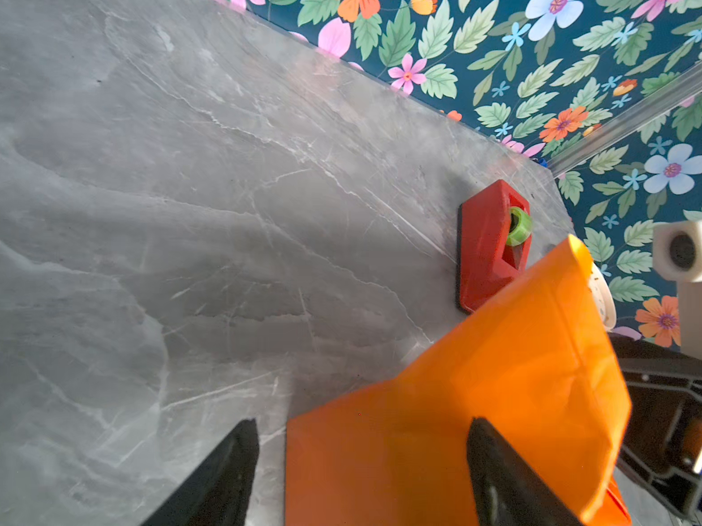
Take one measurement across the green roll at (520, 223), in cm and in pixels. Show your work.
Physical size ≈ 3.8 cm
Edge pixels: (518, 244), (522, 209)
Size in pixels = √((522 - 518)² + (244 - 209)²) = 35 px
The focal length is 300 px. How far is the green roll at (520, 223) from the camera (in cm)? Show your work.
Distance from the camera = focal length × physical size / size in pixels = 300 × 3.8 / 35 = 32.6 cm
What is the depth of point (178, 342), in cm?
19.0
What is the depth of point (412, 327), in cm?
30.0
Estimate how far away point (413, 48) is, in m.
0.43
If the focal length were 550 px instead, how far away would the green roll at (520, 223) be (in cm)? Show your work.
Distance from the camera = focal length × physical size / size in pixels = 550 × 3.8 / 35 = 59.7 cm
